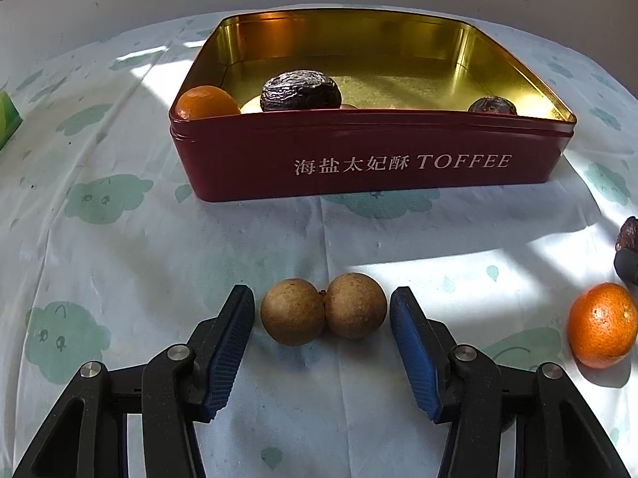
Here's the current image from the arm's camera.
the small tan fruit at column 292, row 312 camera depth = 10 centimeters.
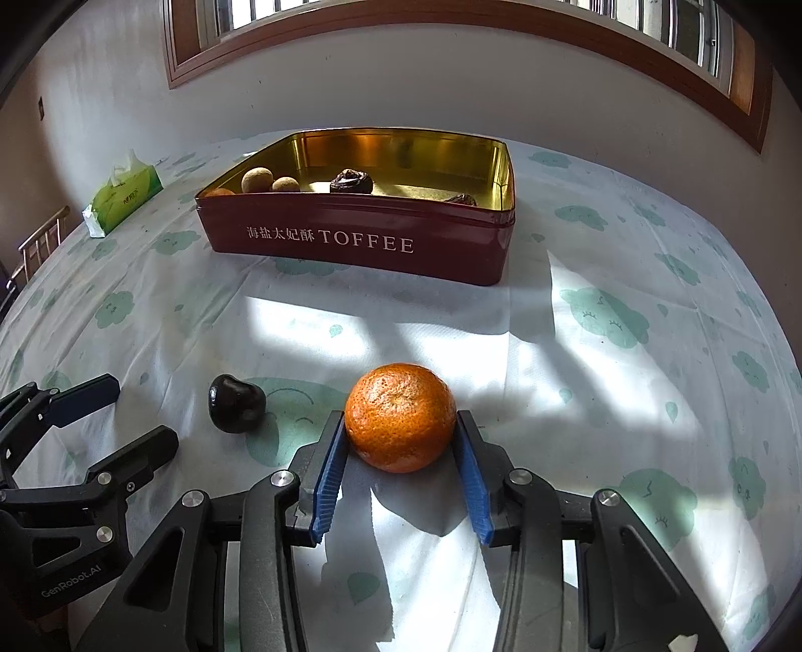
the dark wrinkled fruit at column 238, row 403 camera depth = 12 centimeters.
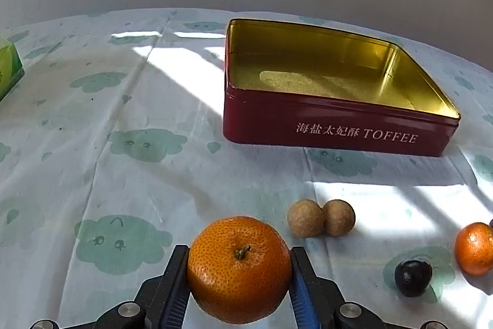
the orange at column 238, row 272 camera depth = 9 centimeters.
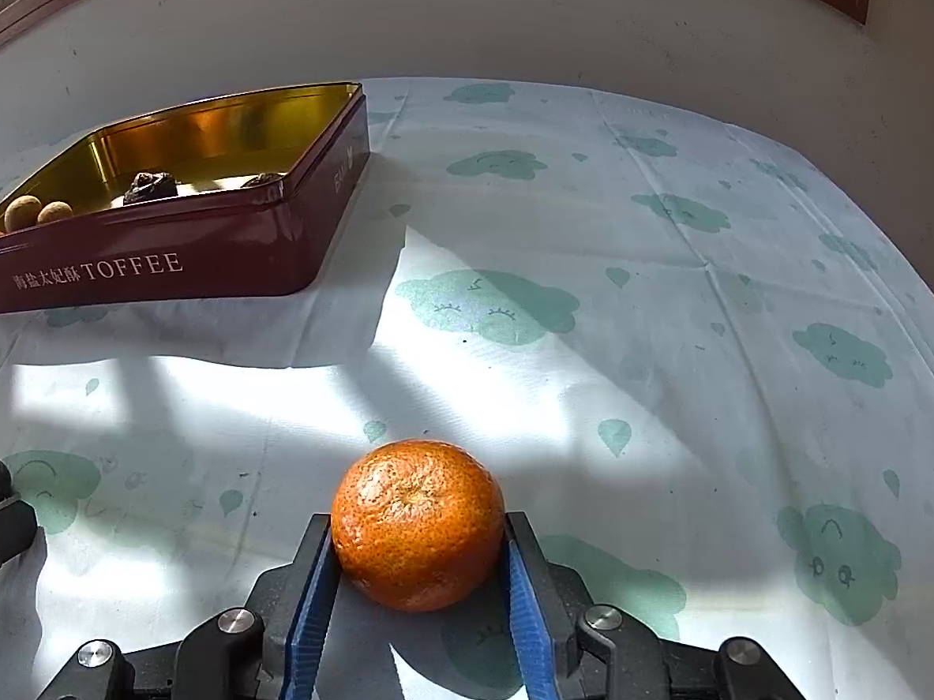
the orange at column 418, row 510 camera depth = 10 centimeters.
